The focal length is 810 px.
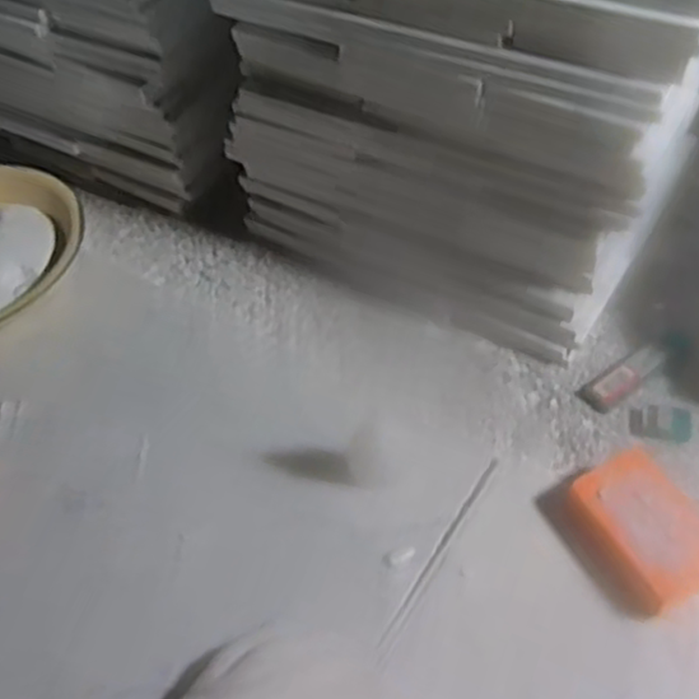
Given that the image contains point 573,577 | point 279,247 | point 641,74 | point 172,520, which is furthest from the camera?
point 279,247

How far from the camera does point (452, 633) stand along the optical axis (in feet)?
1.611

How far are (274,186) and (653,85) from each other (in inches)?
13.45

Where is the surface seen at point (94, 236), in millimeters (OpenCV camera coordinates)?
(-217, -101, 755)

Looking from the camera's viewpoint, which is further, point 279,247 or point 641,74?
point 279,247

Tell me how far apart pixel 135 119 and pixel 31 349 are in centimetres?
20.0

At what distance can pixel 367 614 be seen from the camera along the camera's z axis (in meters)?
0.508

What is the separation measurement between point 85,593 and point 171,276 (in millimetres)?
276

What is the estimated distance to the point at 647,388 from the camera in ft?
1.932

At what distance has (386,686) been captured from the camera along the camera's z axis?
1.546 feet

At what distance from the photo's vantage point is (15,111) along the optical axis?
786mm

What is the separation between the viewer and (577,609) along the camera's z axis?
49.4 centimetres

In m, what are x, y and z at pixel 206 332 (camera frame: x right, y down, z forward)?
(-0.108, -0.014, 0.670)

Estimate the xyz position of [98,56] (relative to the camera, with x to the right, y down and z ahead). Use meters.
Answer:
(-0.186, -0.224, 0.651)

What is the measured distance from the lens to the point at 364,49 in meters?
0.520

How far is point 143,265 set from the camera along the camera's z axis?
2.393 ft

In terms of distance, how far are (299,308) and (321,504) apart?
18.6 centimetres

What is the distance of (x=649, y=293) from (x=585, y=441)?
5.72 inches

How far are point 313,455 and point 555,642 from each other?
0.695 feet

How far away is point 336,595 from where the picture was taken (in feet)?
1.708

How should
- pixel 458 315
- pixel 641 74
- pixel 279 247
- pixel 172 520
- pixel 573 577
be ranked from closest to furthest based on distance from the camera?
pixel 641 74, pixel 573 577, pixel 172 520, pixel 458 315, pixel 279 247

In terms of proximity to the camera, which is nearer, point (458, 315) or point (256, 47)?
point (256, 47)

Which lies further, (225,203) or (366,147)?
(225,203)
